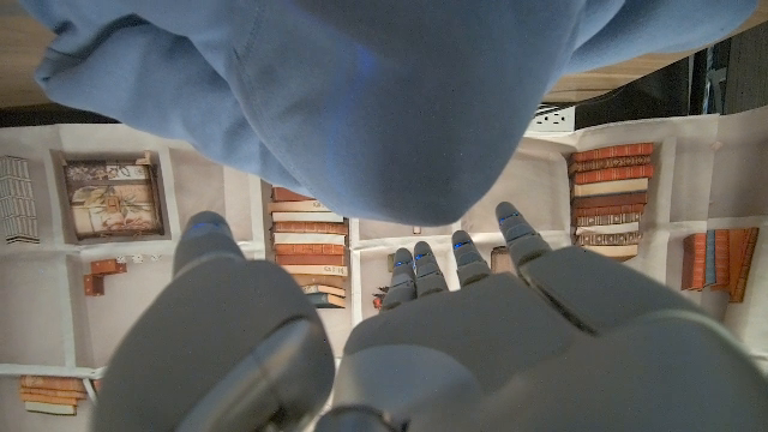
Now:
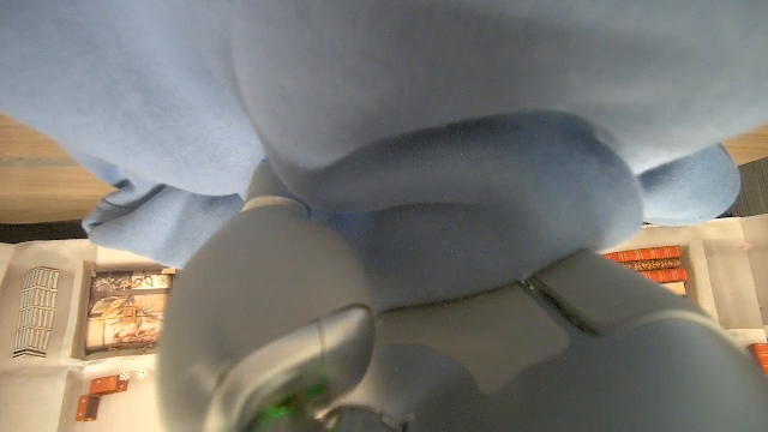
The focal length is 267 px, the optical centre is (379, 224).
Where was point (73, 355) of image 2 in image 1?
[67, 241]
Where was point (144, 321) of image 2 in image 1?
[129, 210]
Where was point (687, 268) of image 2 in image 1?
[654, 165]
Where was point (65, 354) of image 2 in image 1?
[58, 240]
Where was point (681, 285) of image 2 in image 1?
[644, 181]
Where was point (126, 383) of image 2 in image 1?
[125, 266]
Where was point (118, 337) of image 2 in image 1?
[106, 225]
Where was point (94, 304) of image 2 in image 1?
[73, 192]
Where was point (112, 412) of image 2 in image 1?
[117, 288]
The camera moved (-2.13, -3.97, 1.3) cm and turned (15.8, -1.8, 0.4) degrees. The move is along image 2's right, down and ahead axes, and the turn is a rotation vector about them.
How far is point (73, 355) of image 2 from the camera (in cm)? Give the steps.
In image 1: (67, 241)
Lens distortion: small, but non-square pixels can throw off triangulation
Depth by eye ≈ 43.2 cm
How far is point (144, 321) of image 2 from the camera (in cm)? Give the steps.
In image 1: (129, 210)
Lens distortion: small, but non-square pixels can throw off triangulation
Depth by eye ≈ 44.6 cm
